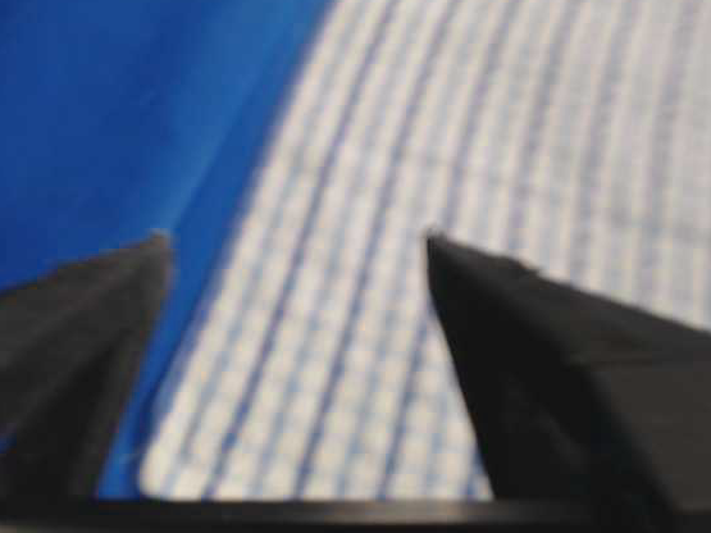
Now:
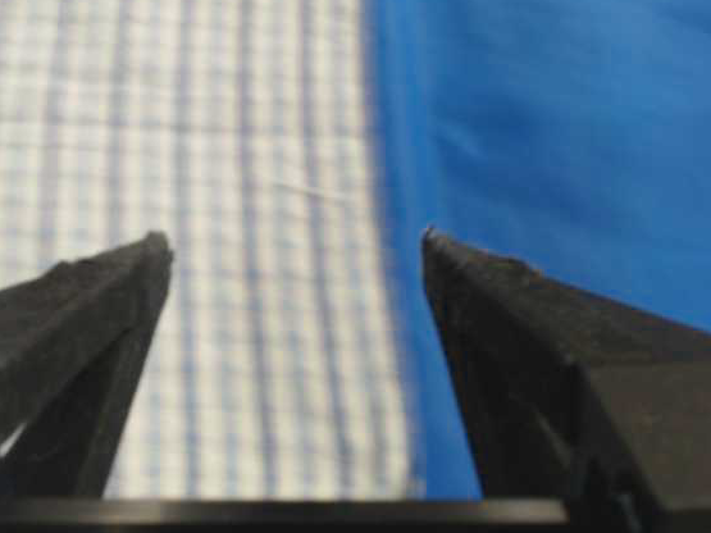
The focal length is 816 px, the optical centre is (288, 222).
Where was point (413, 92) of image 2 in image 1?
out of view
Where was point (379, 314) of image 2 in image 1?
out of view
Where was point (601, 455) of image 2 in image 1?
on the gripper
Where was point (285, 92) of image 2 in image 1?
out of view
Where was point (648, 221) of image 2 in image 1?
out of view
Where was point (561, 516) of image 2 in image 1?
on the gripper
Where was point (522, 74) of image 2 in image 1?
out of view
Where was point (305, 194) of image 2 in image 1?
out of view
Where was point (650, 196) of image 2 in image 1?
out of view
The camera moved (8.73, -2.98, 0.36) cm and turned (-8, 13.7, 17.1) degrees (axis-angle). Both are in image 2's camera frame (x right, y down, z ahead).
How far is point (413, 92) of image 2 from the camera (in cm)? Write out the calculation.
Match in image 1: out of view, so can't triangulate
Depth by eye ≈ 35.9 cm
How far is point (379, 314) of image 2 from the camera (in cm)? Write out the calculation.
Match in image 1: out of view, so can't triangulate
Depth by eye ≈ 31.8 cm
